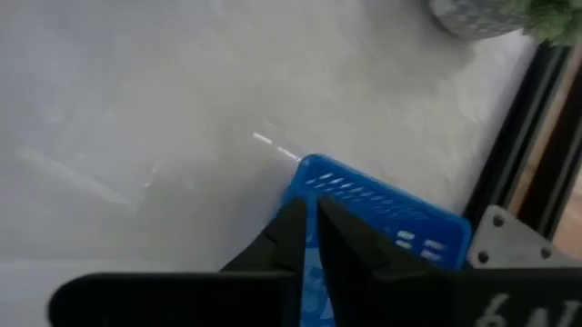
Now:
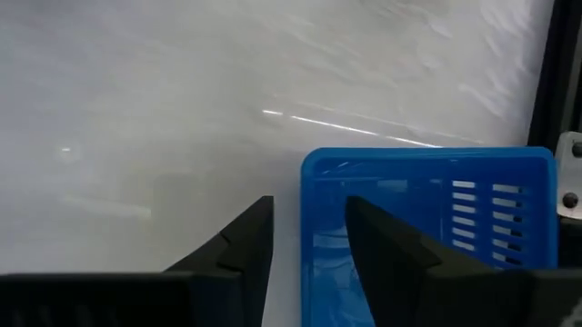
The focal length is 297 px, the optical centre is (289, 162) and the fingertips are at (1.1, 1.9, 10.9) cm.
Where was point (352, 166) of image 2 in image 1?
[331, 182]
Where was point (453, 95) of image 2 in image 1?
[420, 153]
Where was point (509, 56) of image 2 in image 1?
[469, 138]
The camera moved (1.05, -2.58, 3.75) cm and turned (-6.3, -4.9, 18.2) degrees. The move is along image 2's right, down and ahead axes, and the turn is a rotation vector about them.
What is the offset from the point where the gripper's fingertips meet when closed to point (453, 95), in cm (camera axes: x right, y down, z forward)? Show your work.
Match in image 1: (420, 153)
Lens distortion: small
With the camera's turn undone = (420, 153) rotated by (6.3, 4.9, -18.2) degrees = (438, 72)
Shift in y = 72 − 95 = -23 px
Pixels from centre = 72 − 162 = -90 px
Depth = (focal length × move down − pixels from centre × move ahead) / shift = (297 × (-2.58) − (-90) × 3.75) / (-23) = (-766.26 − (-337.5)) / (-23) = -428.76 / (-23) = 18.6 cm
Right of the camera = (x − centre x) × depth / focal length = (453 − 289) × 18.6 / 297 = 10.3 cm
Down from the camera = (y − centre y) × depth / focal length = (95 − 162) × 18.6 / 297 = -4.2 cm
From the fingertips = (right, down, depth) − fingertips = (10.3, -4.2, 18.6) − (1.1, 1.9, 10.9) = (9.2, -6.1, 7.7) cm
Would the fingertips close on that exact spot? no
